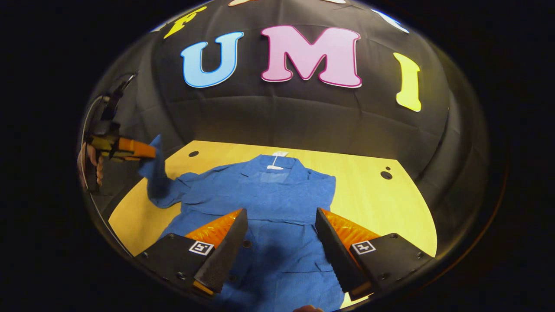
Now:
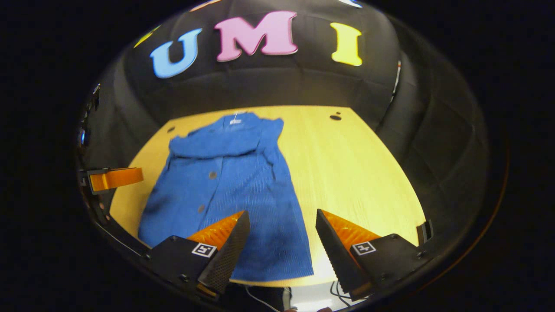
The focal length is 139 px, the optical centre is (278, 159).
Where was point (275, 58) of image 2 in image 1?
[334, 90]
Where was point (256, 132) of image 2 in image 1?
[303, 192]
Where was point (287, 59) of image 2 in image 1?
[348, 93]
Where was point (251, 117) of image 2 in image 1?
[296, 165]
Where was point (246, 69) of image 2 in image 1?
[295, 98]
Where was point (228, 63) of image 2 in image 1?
[274, 86]
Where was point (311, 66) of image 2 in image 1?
[373, 109]
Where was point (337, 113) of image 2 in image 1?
[387, 168]
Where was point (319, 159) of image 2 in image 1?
hidden
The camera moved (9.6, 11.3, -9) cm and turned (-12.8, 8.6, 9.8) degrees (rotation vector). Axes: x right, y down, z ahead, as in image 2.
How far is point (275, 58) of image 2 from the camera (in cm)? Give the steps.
Match in image 1: (334, 90)
Lens distortion: too large to triangulate
Depth ≈ 43.8 cm
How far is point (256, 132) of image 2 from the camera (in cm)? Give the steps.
Match in image 1: (303, 192)
Lens distortion: too large to triangulate
Depth ≈ 45.3 cm
